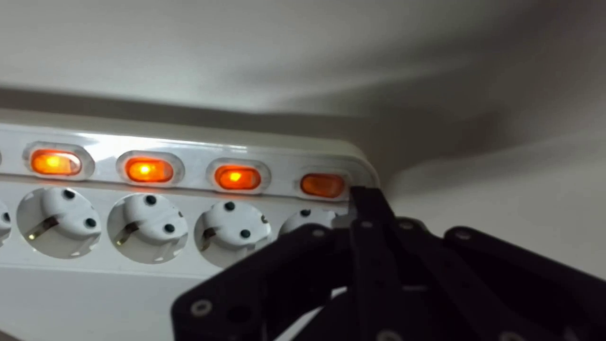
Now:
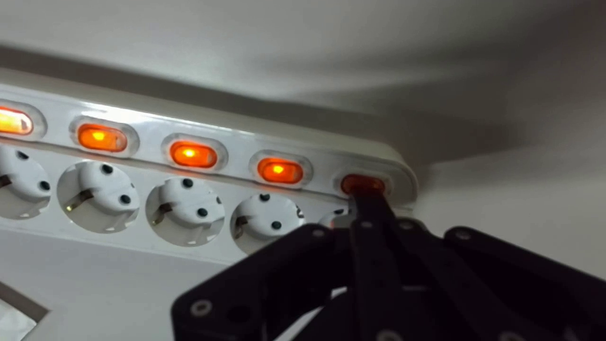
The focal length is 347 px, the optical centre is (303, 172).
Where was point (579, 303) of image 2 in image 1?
on the gripper
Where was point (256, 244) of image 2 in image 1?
[225, 254]
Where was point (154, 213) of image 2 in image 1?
[119, 233]
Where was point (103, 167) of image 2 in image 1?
[65, 193]
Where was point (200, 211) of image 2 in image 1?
[166, 227]
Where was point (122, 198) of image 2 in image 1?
[87, 221]
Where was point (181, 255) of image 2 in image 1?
[152, 273]
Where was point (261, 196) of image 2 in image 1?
[226, 205]
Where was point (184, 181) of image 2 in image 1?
[147, 198]
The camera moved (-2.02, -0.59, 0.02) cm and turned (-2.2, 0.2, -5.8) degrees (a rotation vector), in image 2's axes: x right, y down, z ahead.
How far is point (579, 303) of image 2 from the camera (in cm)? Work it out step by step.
In image 1: it moves with the camera, so can't triangulate
Depth by eye: about 9.2 cm
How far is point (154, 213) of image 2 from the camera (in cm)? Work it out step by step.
In image 1: (119, 233)
Lens distortion: small
With the camera's turn undone = (119, 233) rotated by (2.2, -0.2, 5.8) degrees = (114, 201)
Disparity in x = 114 - 154 = -40 px
Pixels from centre = 114 - 303 = -189 px
Depth = (focal length * move right - pixels from centre * move ahead) / disparity = (347 * (-2.02) - (-189) * 0.02) / (-40) = (-700.94 - (-3.78)) / (-40) = -697.16 / (-40) = 17.4 cm
